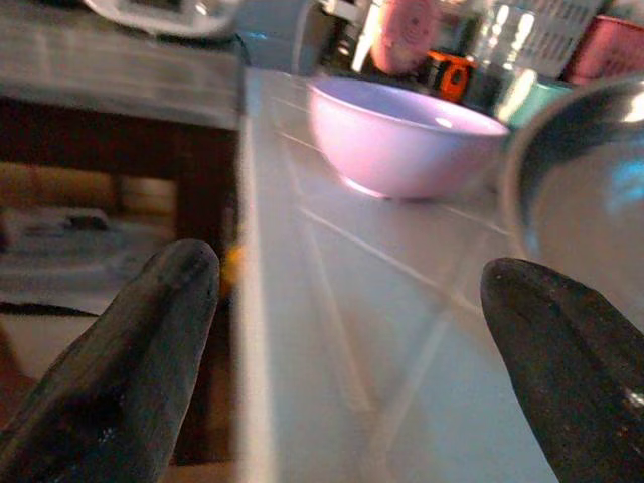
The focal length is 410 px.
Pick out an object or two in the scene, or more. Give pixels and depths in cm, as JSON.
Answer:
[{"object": "lilac bowl", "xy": [404, 137], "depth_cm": 23.3}]

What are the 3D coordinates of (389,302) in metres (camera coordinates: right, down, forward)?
(0.031, 0.028, 0.193)

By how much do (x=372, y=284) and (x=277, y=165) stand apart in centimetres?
15.1

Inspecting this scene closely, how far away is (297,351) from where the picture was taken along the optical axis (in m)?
0.156

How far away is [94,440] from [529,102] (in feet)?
1.096

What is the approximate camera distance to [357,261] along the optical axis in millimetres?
219

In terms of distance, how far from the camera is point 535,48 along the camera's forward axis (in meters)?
0.765

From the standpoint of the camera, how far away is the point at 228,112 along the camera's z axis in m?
0.431

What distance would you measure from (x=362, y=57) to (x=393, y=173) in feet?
1.674

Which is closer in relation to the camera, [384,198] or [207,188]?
[384,198]

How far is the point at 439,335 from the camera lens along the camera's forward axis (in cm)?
17.9

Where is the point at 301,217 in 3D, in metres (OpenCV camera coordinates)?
(-0.013, -0.015, 0.248)

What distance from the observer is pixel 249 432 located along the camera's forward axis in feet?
0.406

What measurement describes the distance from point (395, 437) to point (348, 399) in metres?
0.019

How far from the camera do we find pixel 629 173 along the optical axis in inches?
7.59

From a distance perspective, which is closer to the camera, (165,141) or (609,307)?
(609,307)

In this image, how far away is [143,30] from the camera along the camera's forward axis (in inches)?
27.96

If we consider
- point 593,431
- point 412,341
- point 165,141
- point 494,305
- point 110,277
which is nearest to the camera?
point 593,431
